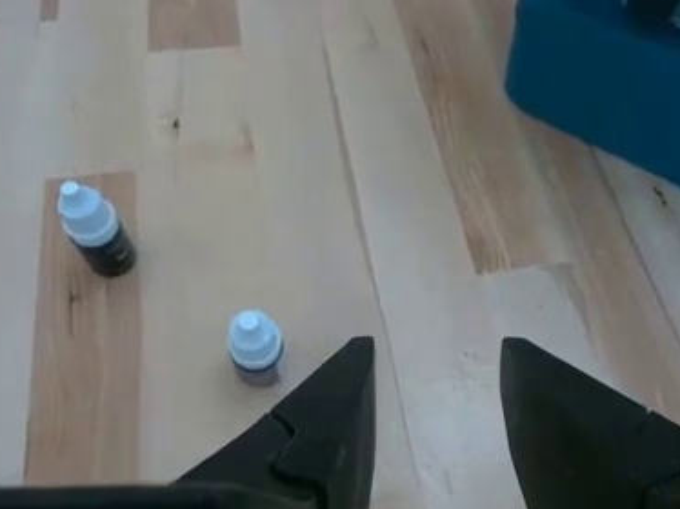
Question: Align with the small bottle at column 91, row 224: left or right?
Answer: left

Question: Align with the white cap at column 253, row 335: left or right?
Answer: left

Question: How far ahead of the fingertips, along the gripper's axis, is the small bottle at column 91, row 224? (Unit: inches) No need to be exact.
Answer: approximately 4 inches

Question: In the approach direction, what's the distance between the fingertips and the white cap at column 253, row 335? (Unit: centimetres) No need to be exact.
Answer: approximately 7 centimetres

